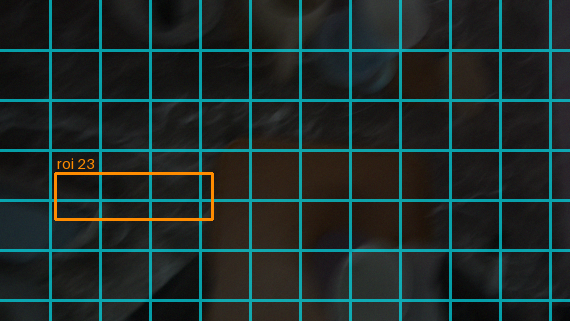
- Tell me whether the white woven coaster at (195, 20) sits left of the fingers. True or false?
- true
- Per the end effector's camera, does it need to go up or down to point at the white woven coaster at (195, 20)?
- up
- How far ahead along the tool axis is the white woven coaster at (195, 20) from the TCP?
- 24.6 cm
